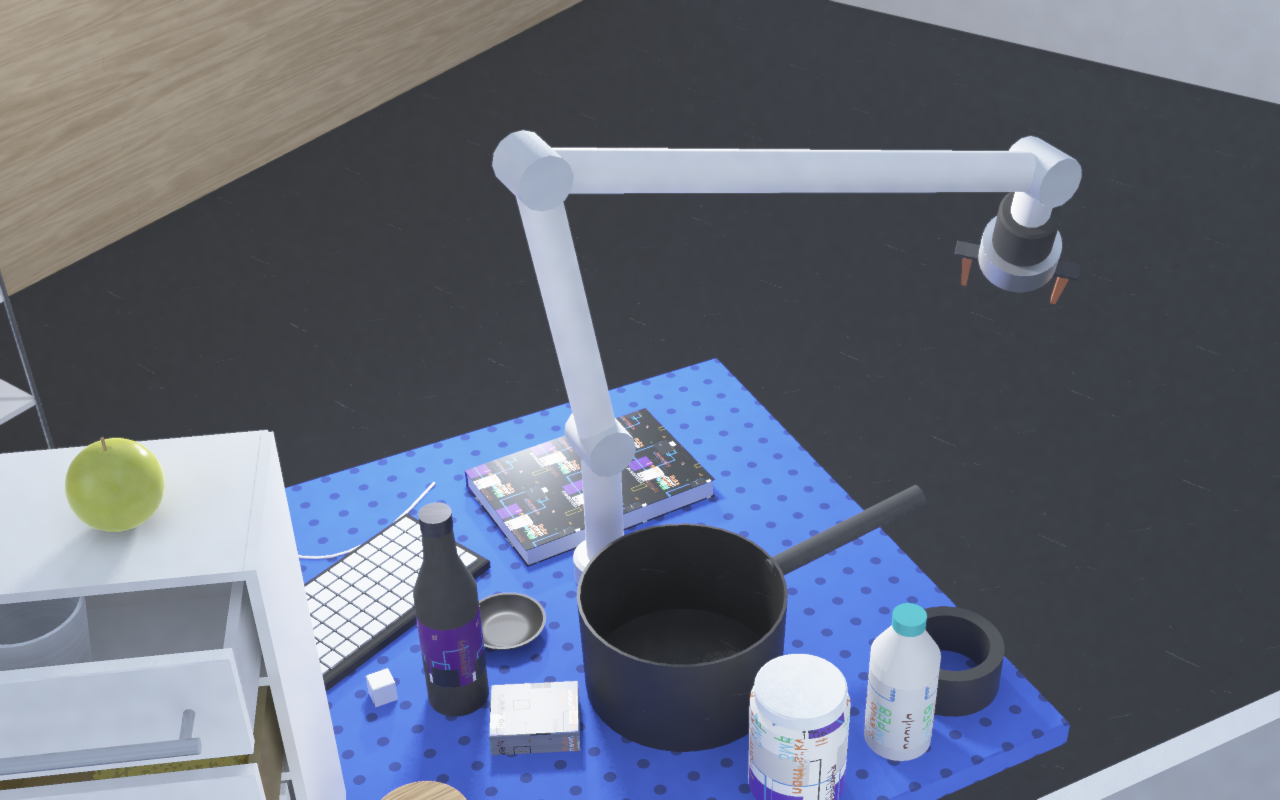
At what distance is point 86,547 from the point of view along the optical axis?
1.090 meters

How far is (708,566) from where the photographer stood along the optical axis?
5.191 feet

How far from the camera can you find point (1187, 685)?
98.60 inches

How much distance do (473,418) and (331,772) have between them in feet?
5.969

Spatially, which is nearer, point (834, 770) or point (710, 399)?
point (834, 770)

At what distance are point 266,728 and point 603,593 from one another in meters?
0.484

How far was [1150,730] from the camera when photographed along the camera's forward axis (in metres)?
2.429

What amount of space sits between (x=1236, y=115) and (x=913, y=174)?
308.0 centimetres

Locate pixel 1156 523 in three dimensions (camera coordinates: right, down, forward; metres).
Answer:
(0.937, 0.224, 2.830)

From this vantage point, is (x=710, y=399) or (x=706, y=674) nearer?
(x=706, y=674)

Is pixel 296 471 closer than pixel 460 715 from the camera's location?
No

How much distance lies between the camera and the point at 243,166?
4033 mm

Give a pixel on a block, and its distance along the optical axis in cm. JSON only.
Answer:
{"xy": [381, 687], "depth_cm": 151.2}

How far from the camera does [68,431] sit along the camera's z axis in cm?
314.5

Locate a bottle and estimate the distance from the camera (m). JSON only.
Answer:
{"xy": [902, 687], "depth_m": 1.396}

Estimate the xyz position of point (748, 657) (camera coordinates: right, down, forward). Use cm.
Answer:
(9.9, 23.4, 141.8)

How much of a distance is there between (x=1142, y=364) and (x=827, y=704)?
2.124 m

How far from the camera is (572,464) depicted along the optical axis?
1.791m

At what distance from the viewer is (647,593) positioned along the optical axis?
1.599 meters
